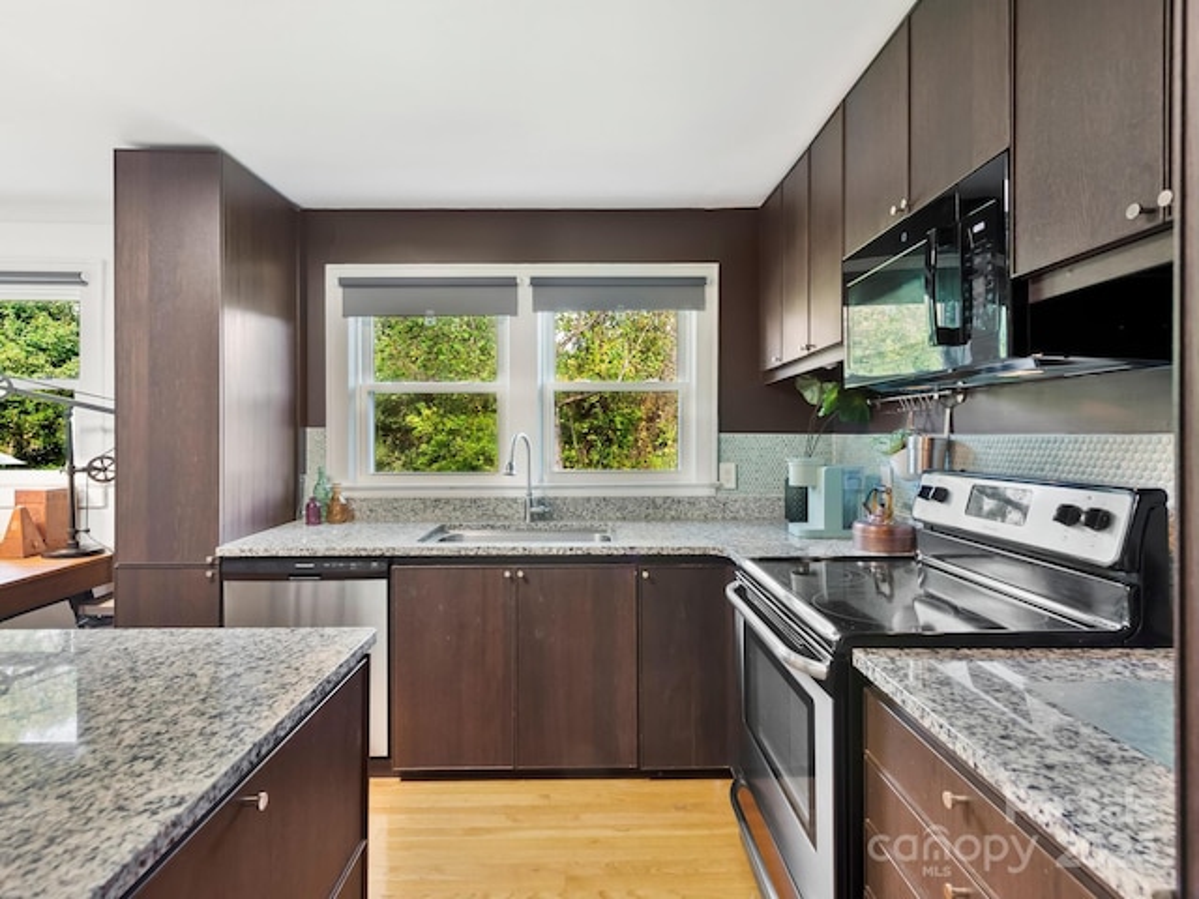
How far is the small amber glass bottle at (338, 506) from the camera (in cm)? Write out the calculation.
Endpoints: (339, 484), (339, 524)
True size: about 17.8 cm
Size in pixels = 524 - 484 = 40 px
Focal length: about 680 px
Distance from the camera = focal length * true size / size in pixels = 680 * 17.8 / 40 = 302.6 cm
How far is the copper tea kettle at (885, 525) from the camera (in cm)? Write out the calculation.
Endpoints: (883, 485), (883, 554)
True size: about 21.9 cm
Size in pixels = 554 - 485 = 69 px
Distance from the camera = focal length * true size / size in pixels = 680 * 21.9 / 69 = 215.8 cm
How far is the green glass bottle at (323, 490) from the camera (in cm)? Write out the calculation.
Endpoints: (320, 465), (325, 521)
True size: about 24.9 cm
Size in pixels = sqrt((325 - 320)^2 + (521 - 465)^2) = 56 px
Distance from the camera = focal length * true size / size in pixels = 680 * 24.9 / 56 = 302.4 cm
